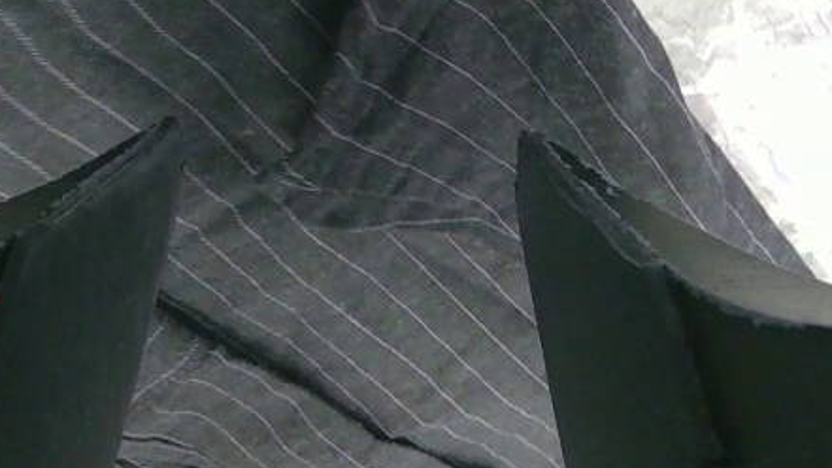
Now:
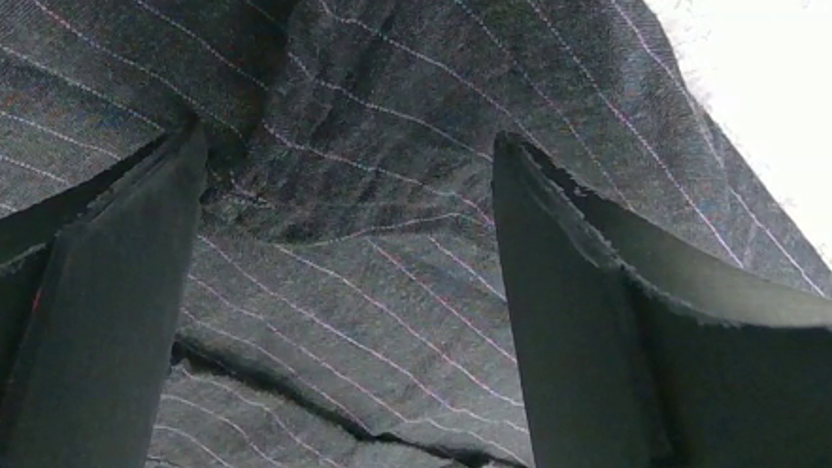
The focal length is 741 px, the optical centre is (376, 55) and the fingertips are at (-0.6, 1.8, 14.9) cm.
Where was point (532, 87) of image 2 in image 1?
[549, 99]
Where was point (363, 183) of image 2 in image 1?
[395, 178]
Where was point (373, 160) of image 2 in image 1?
[406, 156]
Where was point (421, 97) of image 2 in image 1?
[450, 103]
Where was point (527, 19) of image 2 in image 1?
[545, 36]
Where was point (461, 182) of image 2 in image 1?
[482, 186]
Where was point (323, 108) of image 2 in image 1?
[365, 105]
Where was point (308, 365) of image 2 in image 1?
[333, 360]
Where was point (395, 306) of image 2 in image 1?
[417, 307]
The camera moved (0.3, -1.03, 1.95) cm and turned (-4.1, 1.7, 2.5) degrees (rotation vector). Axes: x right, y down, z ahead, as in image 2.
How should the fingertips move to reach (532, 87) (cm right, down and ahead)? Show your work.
In image 1: (549, 99)
Lens distortion: small
With the camera's turn undone = (549, 99) rotated by (4.1, -1.7, -2.5) degrees = (526, 39)
Parallax in y = 39 − 87 = -48 px
Pixels from centre = 39 − 55 = -16 px
Depth = (focal length × move down − pixels from centre × move ahead) ÷ parallax = (741 × (-1.03) − (-16) × 1.95) ÷ (-48) = (-763.23 − (-31.2)) ÷ (-48) = -732.03 ÷ (-48) = 15.3 cm
Right of the camera = (x − centre x) × depth ÷ focal length = (532 − 376) × 15.3 ÷ 741 = 3.2 cm
Down from the camera = (y − centre y) × depth ÷ focal length = (87 − 55) × 15.3 ÷ 741 = 0.7 cm
From the fingertips = (right, down, depth) − fingertips = (3.2, 0.7, 15.3) − (-0.6, 1.8, 14.9) = (3.8, -1.1, 0.4) cm
Would the fingertips close on that exact spot? maybe
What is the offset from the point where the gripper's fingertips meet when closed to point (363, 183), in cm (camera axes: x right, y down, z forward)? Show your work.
In image 1: (395, 178)
Lens distortion: small
With the camera's turn undone = (395, 178) rotated by (4.1, -1.7, -2.5) degrees = (377, 124)
Parallax in y = 124 − 183 = -59 px
Pixels from centre = 124 − 55 = 69 px
Depth = (focal length × move down − pixels from centre × move ahead) ÷ parallax = (741 × (-1.03) − 69 × 1.95) ÷ (-59) = (-763.23 − 134.55) ÷ (-59) = -897.78 ÷ (-59) = 15.2 cm
Right of the camera = (x − centre x) × depth ÷ focal length = (363 − 376) × 15.2 ÷ 741 = -0.3 cm
Down from the camera = (y − centre y) × depth ÷ focal length = (183 − 55) × 15.2 ÷ 741 = 2.6 cm
From the fingertips = (right, down, depth) − fingertips = (-0.3, 2.6, 15.2) − (-0.6, 1.8, 14.9) = (0.3, 0.8, 0.3) cm
Would the fingertips close on that exact spot? yes
